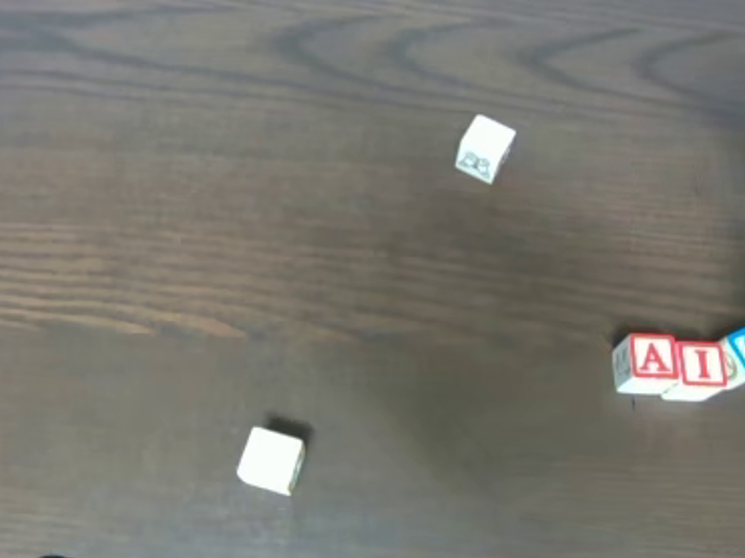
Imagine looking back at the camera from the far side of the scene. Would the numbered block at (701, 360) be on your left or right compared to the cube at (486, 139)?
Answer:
Left
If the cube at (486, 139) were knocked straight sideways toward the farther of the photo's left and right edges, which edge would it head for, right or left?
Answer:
Left
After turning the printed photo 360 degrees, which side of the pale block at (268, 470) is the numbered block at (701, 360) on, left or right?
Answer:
Right
